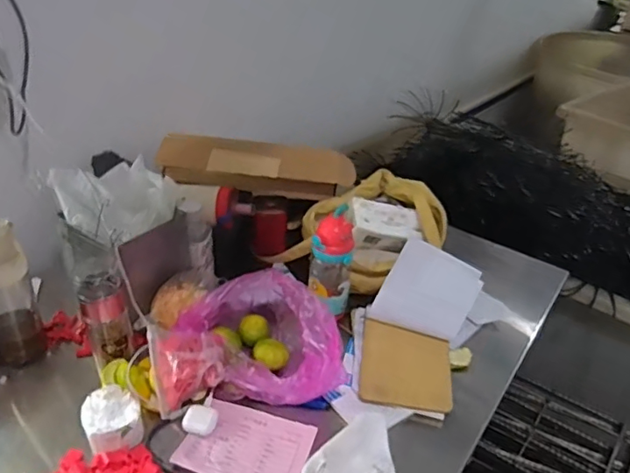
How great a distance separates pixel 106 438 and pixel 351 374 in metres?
0.368

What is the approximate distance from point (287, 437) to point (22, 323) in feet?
1.539

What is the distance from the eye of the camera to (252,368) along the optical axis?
0.814 meters

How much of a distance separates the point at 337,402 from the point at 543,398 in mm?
583

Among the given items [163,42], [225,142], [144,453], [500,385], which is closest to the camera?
[144,453]

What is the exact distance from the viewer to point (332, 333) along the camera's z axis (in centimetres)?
84.0

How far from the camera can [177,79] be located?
5.002 ft

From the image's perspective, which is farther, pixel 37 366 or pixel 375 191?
pixel 375 191

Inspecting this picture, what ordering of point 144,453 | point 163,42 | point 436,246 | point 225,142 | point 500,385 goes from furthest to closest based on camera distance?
1. point 163,42
2. point 225,142
3. point 436,246
4. point 500,385
5. point 144,453

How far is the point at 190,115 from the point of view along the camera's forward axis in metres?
1.603

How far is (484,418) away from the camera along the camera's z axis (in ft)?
2.794

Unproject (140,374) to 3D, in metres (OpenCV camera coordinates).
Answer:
(-0.267, 0.211, 0.843)

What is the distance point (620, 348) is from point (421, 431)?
0.672 metres

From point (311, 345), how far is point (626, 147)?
1.571 m

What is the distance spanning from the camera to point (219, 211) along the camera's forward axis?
1.047m

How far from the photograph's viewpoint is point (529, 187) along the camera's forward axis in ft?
4.465

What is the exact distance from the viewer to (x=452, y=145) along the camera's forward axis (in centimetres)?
140.1

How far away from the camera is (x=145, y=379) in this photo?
2.755 ft

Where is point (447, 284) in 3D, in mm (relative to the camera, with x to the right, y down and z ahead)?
(232, 84, 973)

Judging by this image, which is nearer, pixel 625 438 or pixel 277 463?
pixel 277 463

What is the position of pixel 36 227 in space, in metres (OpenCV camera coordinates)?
(-0.525, -0.017, 1.043)

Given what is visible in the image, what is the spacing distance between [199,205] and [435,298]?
1.481ft
